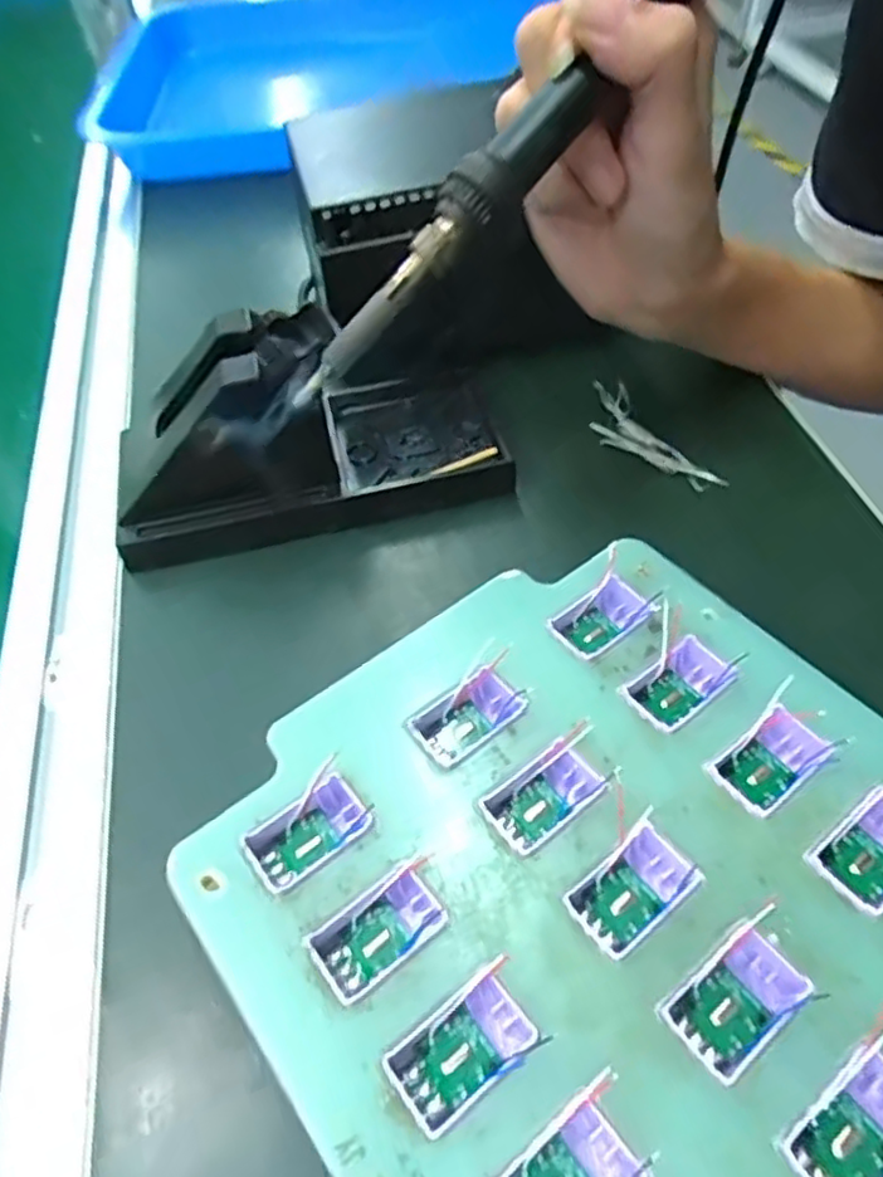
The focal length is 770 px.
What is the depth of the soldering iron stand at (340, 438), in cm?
31.1
